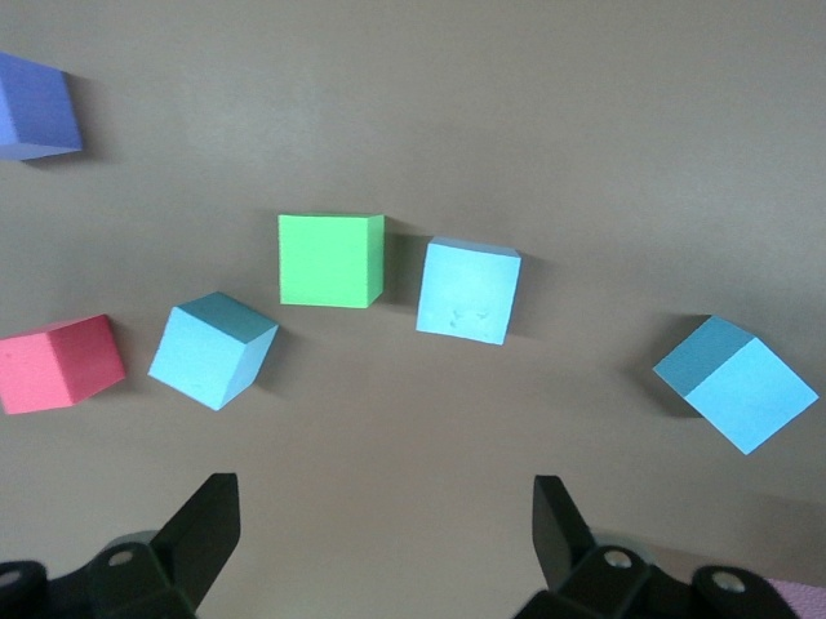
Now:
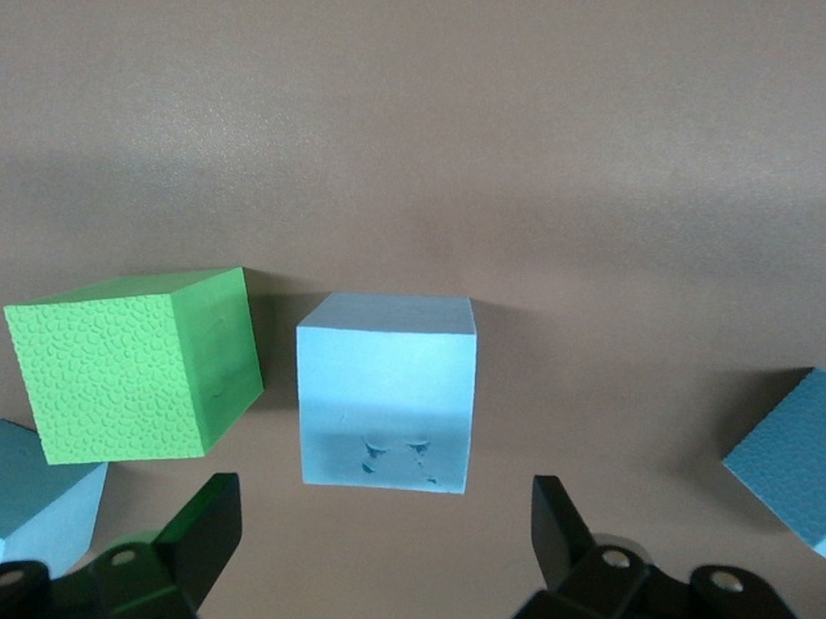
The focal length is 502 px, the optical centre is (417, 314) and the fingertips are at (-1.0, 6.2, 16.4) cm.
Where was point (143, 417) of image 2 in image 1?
[340, 282]
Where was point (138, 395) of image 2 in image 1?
[339, 270]
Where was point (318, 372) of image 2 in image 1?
[434, 268]
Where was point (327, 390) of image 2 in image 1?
[438, 279]
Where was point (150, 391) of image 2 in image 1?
[346, 268]
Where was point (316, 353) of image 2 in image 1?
[436, 259]
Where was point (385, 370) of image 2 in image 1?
[470, 272]
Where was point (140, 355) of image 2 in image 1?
[344, 248]
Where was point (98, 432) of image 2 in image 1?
[313, 288]
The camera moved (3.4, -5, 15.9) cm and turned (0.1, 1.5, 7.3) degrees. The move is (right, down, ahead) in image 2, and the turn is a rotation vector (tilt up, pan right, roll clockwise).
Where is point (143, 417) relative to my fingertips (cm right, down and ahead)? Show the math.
In image 1: (340, 282)
Lens distortion: small
Without the rotation = (340, 282) rotated by (-0.1, -1.5, -7.3) degrees = (323, 294)
Shift in x = 323 - 143 = 180 px
Pixels from centre = 323 - 417 = -94 px
Depth = (focal length · move right - pixels from centre · move ahead) / shift = (502 · 3.4 - (-94) · 15.9) / 180 = (1706.8 - (-1494.6)) / 180 = 3201.4 / 180 = 17.8 cm
Right of the camera = (x - centre x) · depth / focal length = (143 - 417) · 17.8 / 502 = -9.7 cm
Down from the camera = (y - centre y) · depth / focal length = (417 - 314) · 17.8 / 502 = 3.7 cm
Offset = (right, down, depth) - fingertips = (-9.7, 3.7, 17.8) - (-1.0, 6.2, 16.4) = (-8.7, -2.5, 1.4) cm
Would the fingertips close on that exact spot? no
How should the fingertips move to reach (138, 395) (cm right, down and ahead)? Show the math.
In image 1: (339, 270)
Lens distortion: small
Without the rotation = (339, 270) rotated by (-0.1, -1.5, -7.3) degrees = (321, 282)
Shift in x = 321 - 138 = 183 px
Pixels from centre = 321 - 417 = -96 px
Depth = (focal length · move right - pixels from centre · move ahead) / shift = (502 · 3.4 - (-96) · 15.9) / 183 = (1706.8 - (-1526.4)) / 183 = 3233.2 / 183 = 17.7 cm
Right of the camera = (x - centre x) · depth / focal length = (138 - 417) · 17.7 / 502 = -9.8 cm
Down from the camera = (y - centre y) · depth / focal length = (395 - 314) · 17.7 / 502 = 2.9 cm
Offset = (right, down, depth) - fingertips = (-9.8, 2.9, 17.7) - (-1.0, 6.2, 16.4) = (-8.8, -3.3, 1.3) cm
Would the fingertips close on that exact spot? no
